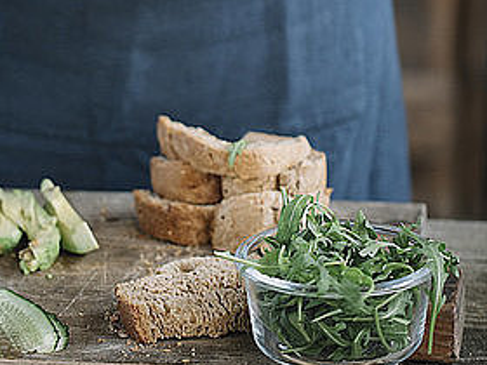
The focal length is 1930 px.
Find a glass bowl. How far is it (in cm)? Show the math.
Pixel: (320, 315)
Endpoints: (249, 308), (423, 327)
Size in pixels = sqrt((423 - 249)^2 + (327 - 308)^2) = 175 px
Actual size: about 10.7 cm
Depth = focal length * actual size / size in pixels = 1930 * 10.7 / 175 = 118.0 cm
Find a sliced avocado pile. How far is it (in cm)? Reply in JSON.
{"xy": [0, 225], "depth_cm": 140.1}
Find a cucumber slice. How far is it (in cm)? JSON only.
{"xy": [18, 324], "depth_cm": 125.8}
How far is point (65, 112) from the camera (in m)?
1.62
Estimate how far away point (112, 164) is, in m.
1.61
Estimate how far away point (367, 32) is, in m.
1.68
